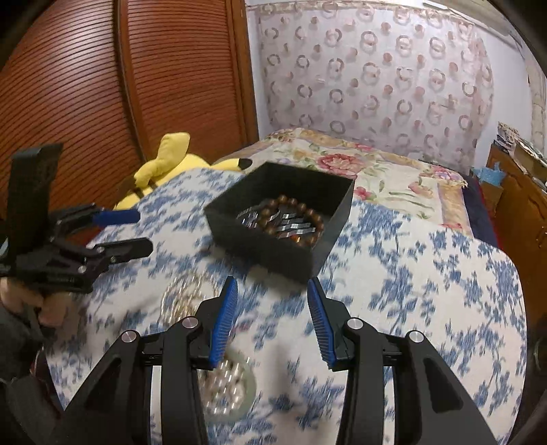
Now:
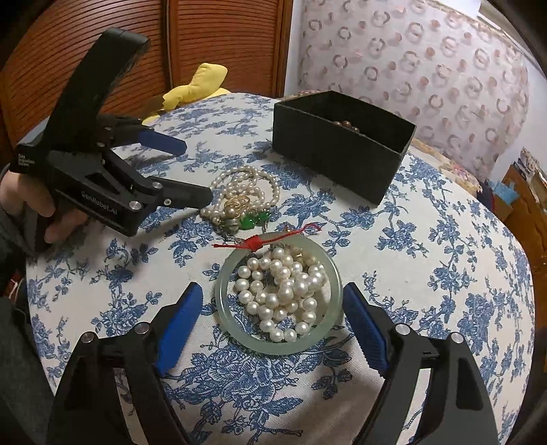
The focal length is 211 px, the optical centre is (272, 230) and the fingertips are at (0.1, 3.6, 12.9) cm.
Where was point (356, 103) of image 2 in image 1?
[295, 170]
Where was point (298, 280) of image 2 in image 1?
[225, 372]
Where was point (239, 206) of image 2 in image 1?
[185, 314]
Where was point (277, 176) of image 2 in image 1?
[218, 275]
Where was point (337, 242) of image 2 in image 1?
[264, 336]
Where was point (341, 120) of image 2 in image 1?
[276, 196]
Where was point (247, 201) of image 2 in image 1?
[192, 306]
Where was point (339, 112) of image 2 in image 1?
[280, 184]
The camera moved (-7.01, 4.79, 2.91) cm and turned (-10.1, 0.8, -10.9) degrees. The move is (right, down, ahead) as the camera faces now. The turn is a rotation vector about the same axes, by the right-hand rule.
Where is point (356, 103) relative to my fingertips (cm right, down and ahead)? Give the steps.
Match in image 1: (295, 170)
Lens distortion: too large to triangulate
Depth ≈ 22.7 cm
Right of the camera ≈ 11.2 cm
Down from the camera ≈ -16.8 cm
Offset = (right, down, depth) − fingertips = (11.2, -16.8, 22.7) − (0.1, 3.6, 12.9) = (11.1, -20.4, 9.8) cm
Between the fingers? no
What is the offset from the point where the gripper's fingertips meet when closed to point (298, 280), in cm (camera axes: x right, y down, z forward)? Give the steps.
Match in image 1: (225, 372)
Lens distortion: too large to triangulate
Depth ≈ 10.5 cm
Right of the camera = (x − centre x) × depth / focal length = (298 − 272) × 10.5 / 211 = 1.3 cm
Down from the camera = (y − centre y) × depth / focal length = (280 − 230) × 10.5 / 211 = 2.5 cm
Offset = (right, down, depth) − fingertips = (1.3, 2.5, 10.5) − (0.1, 3.6, 12.9) = (1.2, -1.1, -2.4) cm
Between the fingers? maybe
